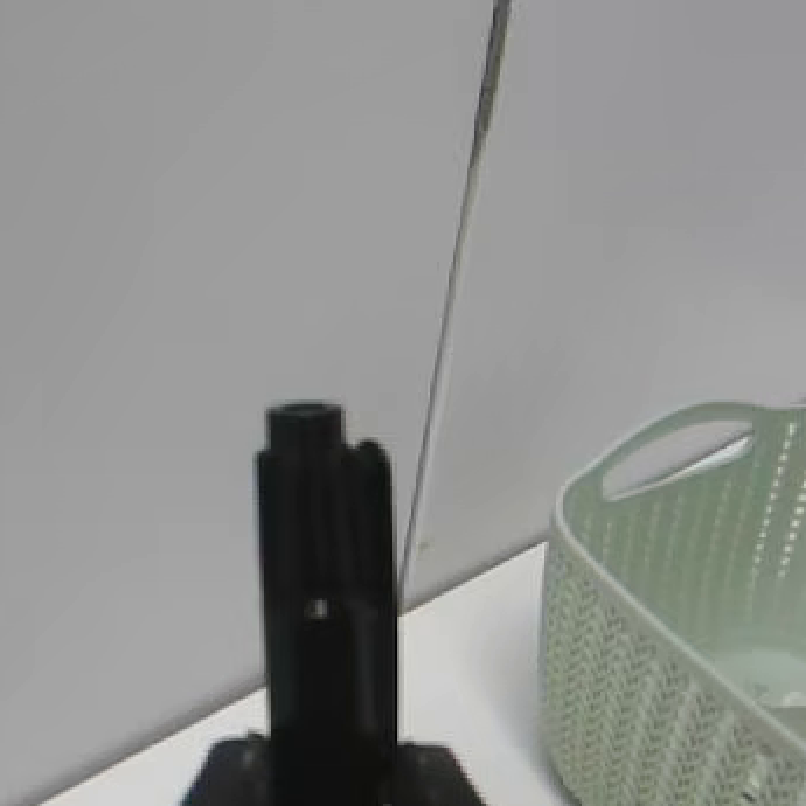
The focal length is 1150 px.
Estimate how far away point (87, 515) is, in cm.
29.3
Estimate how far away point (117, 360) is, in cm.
27.5
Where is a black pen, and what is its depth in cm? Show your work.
Position in the image: (321, 489)
Endpoints: (273, 765), (385, 760)
Size in the image = sqrt((385 - 273)**2 + (765 - 760)**2) = 112 px
Actual size ~ 1.1 cm
Depth = focal length * actual size / size in the image = 1150 * 1.1 / 112 = 11.3 cm
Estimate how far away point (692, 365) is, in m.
0.48
